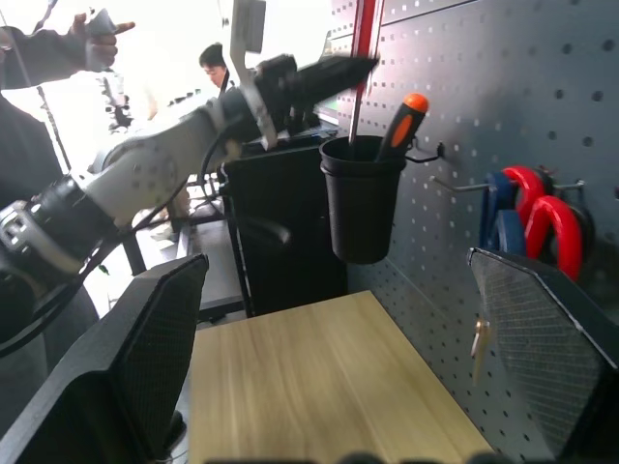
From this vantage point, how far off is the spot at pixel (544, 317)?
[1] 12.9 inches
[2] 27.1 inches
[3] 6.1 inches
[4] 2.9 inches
4

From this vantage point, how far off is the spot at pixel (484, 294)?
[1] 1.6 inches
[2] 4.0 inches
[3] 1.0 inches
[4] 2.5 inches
2

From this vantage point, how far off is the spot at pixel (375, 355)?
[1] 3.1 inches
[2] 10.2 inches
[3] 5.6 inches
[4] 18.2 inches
4

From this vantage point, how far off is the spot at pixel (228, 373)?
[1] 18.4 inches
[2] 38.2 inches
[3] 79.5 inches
1

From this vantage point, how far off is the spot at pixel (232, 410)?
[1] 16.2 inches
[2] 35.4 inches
1

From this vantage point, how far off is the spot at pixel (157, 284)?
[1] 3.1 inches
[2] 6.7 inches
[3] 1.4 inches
1

